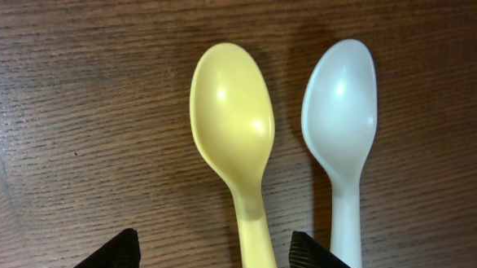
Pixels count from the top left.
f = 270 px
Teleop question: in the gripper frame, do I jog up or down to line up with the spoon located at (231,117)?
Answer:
Up.
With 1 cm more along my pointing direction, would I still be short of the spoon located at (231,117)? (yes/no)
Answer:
Yes.
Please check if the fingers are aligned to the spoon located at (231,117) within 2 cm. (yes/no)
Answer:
No.
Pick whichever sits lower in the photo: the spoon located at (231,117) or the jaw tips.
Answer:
The jaw tips.
